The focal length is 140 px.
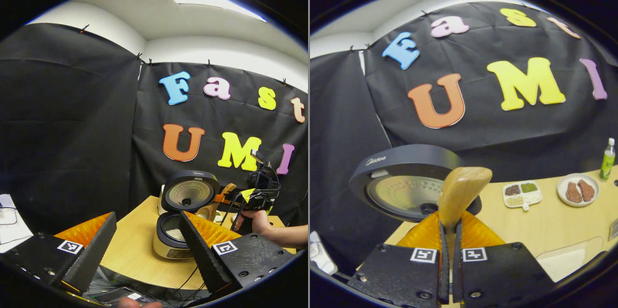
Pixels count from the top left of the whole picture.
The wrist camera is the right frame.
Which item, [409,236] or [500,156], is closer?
[409,236]

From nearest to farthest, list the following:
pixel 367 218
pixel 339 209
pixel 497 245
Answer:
1. pixel 497 245
2. pixel 339 209
3. pixel 367 218

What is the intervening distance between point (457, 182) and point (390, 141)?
28.83 inches

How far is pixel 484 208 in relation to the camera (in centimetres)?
52.6

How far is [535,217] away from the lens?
401 mm

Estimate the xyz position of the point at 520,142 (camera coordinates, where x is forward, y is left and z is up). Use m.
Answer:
(0.649, -0.282, 0.067)

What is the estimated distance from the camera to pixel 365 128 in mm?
616

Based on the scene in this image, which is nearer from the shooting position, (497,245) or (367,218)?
(497,245)

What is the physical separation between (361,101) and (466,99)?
0.589 metres

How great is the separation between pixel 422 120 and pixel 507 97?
1.451 feet

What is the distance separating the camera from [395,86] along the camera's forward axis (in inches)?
22.40

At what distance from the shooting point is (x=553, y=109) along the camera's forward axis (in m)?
0.551

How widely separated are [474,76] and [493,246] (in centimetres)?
70.3

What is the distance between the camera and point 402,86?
22.69 inches

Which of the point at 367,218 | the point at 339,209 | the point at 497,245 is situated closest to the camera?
the point at 497,245

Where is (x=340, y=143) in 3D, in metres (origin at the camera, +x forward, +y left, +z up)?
(0.612, 0.791, 0.084)

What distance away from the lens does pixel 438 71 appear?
0.552m

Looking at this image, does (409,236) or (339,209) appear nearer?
(409,236)

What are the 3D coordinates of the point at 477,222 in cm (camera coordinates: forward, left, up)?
(11.0, -1.4, -7.0)

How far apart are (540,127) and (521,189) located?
1.155 feet

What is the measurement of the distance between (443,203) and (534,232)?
0.432m

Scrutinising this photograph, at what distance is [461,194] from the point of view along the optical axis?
0.094 meters

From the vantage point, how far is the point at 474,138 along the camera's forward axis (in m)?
0.670
